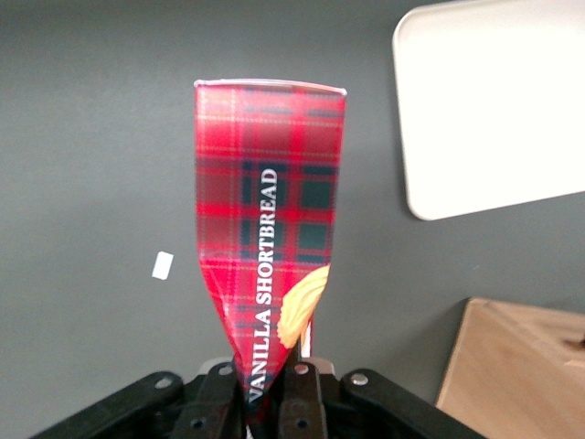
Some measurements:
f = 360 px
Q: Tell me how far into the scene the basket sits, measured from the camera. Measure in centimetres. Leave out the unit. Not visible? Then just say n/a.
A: n/a
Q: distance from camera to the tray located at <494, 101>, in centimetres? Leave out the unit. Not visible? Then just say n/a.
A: 46.4
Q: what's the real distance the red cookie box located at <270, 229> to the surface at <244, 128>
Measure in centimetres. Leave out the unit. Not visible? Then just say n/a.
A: 2.8
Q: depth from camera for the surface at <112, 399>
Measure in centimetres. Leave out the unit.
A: 10.1
